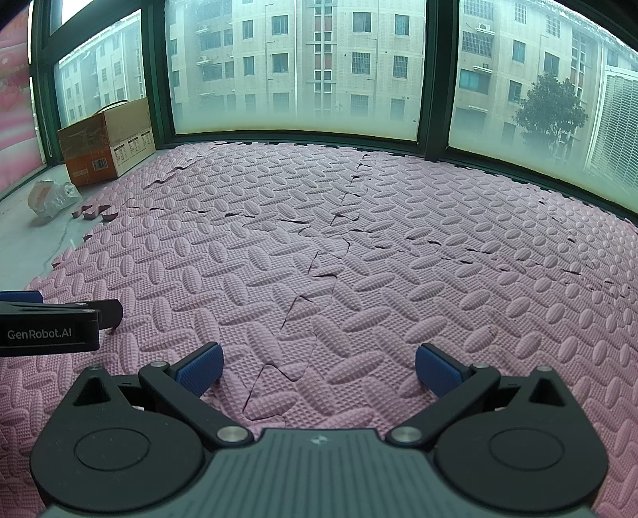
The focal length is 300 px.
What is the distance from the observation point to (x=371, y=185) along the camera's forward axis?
0.35 m

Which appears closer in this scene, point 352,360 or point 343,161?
point 352,360

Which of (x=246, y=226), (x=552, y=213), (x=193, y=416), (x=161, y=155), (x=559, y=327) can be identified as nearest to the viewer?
(x=193, y=416)

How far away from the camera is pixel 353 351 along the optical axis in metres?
0.16

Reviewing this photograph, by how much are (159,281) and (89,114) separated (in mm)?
883

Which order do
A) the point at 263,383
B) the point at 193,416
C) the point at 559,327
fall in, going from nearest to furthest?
the point at 193,416
the point at 263,383
the point at 559,327

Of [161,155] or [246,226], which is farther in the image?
[161,155]

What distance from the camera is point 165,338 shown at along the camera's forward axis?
0.551 ft

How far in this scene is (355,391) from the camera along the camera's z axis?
14.3cm

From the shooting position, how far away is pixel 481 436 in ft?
0.16

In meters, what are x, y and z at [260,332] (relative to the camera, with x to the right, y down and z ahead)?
(-0.035, 0.034, 0.174)

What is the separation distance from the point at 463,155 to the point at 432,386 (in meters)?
0.49

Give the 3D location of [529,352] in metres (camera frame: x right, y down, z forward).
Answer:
(0.139, 0.051, 0.155)

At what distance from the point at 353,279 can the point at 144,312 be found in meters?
0.15

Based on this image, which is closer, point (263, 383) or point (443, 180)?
point (263, 383)

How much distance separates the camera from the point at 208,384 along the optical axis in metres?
0.13

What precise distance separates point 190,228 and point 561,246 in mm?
410

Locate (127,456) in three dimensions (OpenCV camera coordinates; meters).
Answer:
(-0.038, 0.036, 0.041)

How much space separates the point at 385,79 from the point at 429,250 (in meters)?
0.39

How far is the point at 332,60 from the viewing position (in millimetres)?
446

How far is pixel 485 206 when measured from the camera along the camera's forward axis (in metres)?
0.32

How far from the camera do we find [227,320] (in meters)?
0.18

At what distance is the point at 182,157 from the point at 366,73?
373mm
